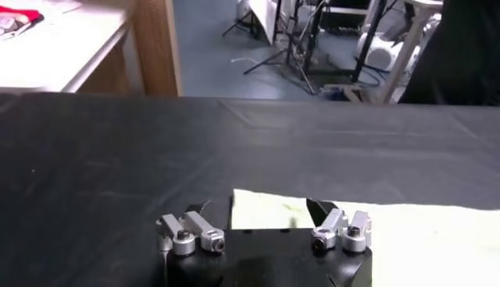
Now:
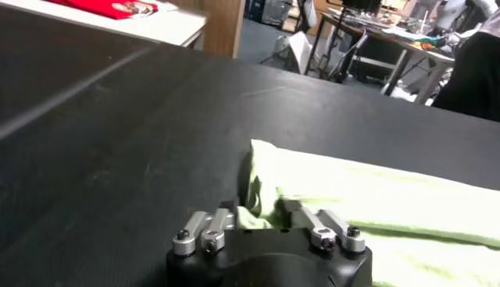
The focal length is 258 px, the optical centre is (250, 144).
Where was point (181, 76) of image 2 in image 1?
[35, 183]
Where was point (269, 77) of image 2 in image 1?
[206, 126]
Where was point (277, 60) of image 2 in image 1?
[241, 28]
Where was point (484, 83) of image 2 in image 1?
[485, 30]
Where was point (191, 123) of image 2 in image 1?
out of view
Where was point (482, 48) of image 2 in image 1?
out of view
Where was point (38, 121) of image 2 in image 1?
out of view
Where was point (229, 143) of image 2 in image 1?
out of view
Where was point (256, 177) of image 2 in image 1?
out of view
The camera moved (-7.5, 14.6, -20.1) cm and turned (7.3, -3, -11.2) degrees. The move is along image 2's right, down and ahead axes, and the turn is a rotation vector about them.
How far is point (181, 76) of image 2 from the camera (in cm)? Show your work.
In image 1: (35, 183)
Lens distortion: small
Corrected for the turn = (35, 183) rotated by (-7.3, 3, 11.2) degrees = (47, 174)
Disparity in x = 47 − 181 = -134 px
Pixels from centre = 47 − 250 = -203 px
Depth = (focal length × move right − pixels from centre × move ahead) / disparity = (258 × (-7.5) − (-203) × (-20.1)) / (-134) = (-1935 − 4080.3) / (-134) = -6015.3 / (-134) = 44.9 cm
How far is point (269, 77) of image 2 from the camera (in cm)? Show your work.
In image 1: (206, 126)
Lens distortion: small
Corrected for the turn = (206, 126) rotated by (-7.3, 3, 11.2) degrees = (221, 152)
Disparity in y = 152 − 77 = 75 px
Pixels from centre = 152 − 144 = 8 px
Depth = (focal length × move down − pixels from centre × move ahead) / disparity = (258 × 14.6 − 8 × (-20.1)) / 75 = (3766.8 − (-160.8)) / 75 = 3927.6 / 75 = 52.4 cm
